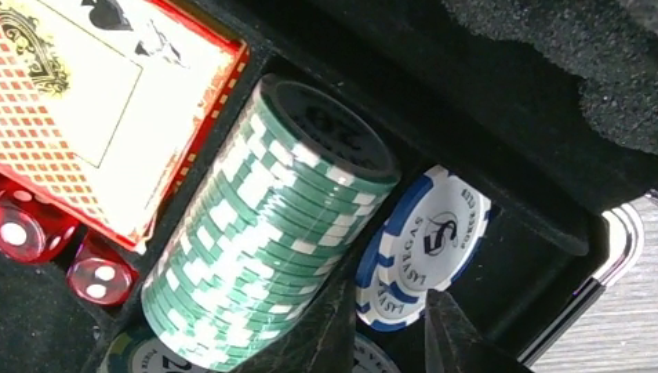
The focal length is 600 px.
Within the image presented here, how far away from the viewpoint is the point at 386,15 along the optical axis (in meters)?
0.121

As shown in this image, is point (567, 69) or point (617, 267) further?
point (617, 267)

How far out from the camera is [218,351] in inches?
5.97

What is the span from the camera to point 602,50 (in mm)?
95

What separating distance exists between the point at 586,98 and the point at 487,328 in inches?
2.86

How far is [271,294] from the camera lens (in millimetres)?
144

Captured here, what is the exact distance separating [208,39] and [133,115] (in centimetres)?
2.9

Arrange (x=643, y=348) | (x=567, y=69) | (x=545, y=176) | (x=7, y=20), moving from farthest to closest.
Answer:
(x=643, y=348) > (x=7, y=20) > (x=545, y=176) > (x=567, y=69)

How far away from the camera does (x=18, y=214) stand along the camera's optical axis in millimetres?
173

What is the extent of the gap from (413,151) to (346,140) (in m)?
0.017

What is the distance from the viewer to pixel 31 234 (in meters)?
0.174

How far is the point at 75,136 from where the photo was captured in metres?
0.160

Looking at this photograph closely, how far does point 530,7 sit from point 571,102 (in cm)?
2.3

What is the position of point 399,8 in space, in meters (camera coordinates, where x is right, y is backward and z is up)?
(0.014, -0.119, 0.035)

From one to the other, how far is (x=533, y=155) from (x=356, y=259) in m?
0.055

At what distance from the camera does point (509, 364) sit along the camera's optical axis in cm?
9.1

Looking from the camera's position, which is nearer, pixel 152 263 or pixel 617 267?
pixel 617 267

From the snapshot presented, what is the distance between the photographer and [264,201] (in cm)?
13.3

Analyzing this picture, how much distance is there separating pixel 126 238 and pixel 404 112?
88 millimetres

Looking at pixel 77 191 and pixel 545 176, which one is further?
pixel 77 191

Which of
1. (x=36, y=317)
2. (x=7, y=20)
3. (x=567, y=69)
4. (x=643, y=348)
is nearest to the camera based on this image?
(x=567, y=69)

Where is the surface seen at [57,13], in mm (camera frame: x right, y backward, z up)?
(-62, -148, 39)

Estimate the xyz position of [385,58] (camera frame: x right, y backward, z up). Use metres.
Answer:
(0.012, -0.128, 0.027)
